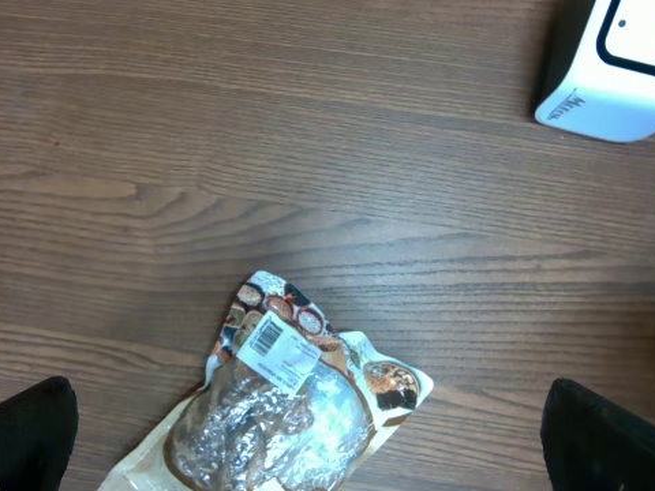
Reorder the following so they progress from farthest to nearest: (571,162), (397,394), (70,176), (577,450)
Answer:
(571,162), (70,176), (397,394), (577,450)

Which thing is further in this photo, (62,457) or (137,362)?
(137,362)

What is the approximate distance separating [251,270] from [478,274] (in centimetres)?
17.8

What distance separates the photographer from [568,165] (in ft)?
1.207

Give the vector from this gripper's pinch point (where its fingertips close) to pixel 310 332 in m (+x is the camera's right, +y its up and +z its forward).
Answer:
(-0.007, -0.027, 0.216)

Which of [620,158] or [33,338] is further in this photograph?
[620,158]

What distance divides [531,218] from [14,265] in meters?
0.410

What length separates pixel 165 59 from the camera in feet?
1.164

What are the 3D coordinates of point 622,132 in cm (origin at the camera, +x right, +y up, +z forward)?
(22.9, 8.7, 35.3)

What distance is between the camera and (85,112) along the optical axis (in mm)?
346

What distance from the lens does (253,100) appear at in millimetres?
356

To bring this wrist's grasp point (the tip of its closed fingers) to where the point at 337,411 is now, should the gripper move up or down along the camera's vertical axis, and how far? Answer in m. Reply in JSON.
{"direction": "down", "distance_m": 0.079}

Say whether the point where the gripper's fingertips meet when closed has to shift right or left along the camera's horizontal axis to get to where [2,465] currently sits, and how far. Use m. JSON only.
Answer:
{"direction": "left", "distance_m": 0.048}

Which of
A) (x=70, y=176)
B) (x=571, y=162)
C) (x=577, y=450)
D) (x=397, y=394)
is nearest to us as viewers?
(x=577, y=450)

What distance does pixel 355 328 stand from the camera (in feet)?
1.130

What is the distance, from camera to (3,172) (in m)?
0.338

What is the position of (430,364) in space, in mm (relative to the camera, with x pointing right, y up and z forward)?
(79, -92, 346)

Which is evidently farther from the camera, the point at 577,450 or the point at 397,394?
the point at 397,394

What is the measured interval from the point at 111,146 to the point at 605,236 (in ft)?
1.320

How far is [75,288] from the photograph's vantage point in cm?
33.3

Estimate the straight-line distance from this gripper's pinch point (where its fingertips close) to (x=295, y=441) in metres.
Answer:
0.228

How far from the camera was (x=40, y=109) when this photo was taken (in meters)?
0.344

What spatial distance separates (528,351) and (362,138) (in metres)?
0.212

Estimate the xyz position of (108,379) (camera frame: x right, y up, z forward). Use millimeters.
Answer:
(-168, -103, 329)

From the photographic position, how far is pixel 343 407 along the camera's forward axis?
0.304 metres

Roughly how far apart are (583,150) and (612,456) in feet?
1.172

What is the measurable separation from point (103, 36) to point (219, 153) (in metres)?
0.139
